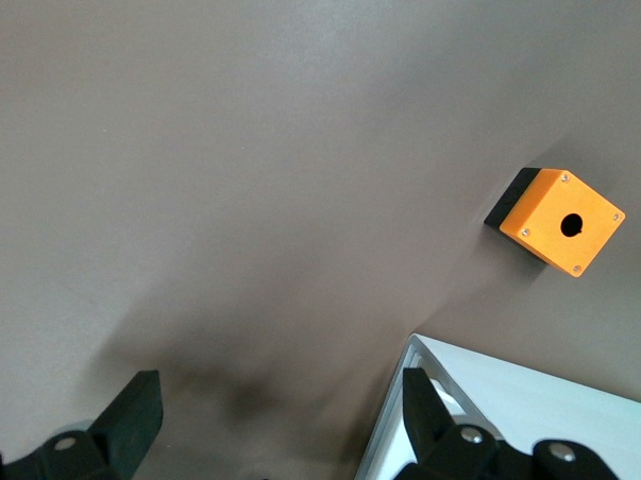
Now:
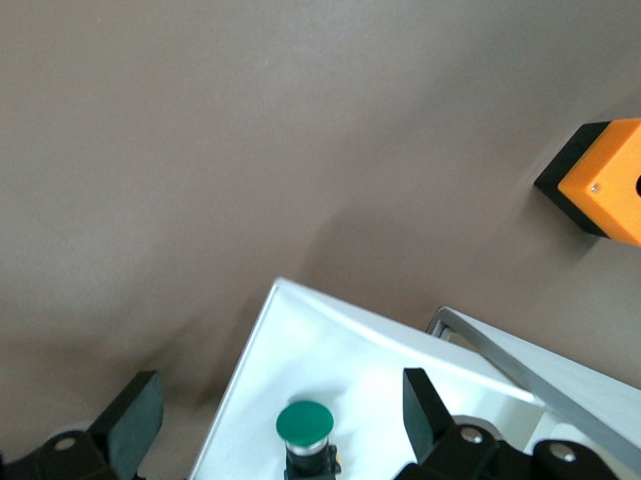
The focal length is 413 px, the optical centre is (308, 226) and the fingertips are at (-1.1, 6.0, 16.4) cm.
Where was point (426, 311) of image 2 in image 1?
[400, 338]
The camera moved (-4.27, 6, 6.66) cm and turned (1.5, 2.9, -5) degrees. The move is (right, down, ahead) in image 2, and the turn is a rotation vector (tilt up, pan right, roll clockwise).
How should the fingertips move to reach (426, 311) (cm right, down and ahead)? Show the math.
Match in image 1: (400, 338)
Lens distortion: small
Corrected for the turn = (400, 338) rotated by (-1.5, -2.9, 5) degrees = (368, 355)
Shift in x = 368 - 426 = -58 px
Pixels from centre = 368 - 308 = 60 px
Depth = (focal length * move right - pixels from centre * move ahead) / shift = (413 * (-4.27) - 60 * 6.66) / (-58) = (-1763.51 - 399.6) / (-58) = -2163.11 / (-58) = 37.3 cm
Right of the camera = (x - centre x) * depth / focal length = (426 - 308) * 37.3 / 413 = 10.7 cm
Down from the camera = (y - centre y) * depth / focal length = (311 - 226) * 37.3 / 413 = 7.7 cm
Offset = (right, down, depth) - fingertips = (10.7, 7.7, 37.3) - (-1.1, 6.0, 16.4) = (11.8, 1.7, 20.9) cm
Would closing now pinch that exact spot? no
